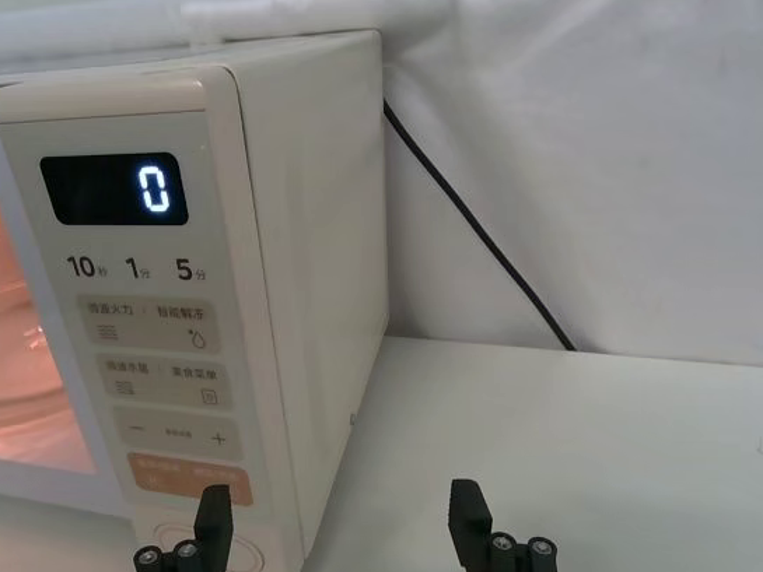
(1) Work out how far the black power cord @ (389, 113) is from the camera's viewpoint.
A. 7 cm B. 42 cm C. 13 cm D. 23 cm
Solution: B
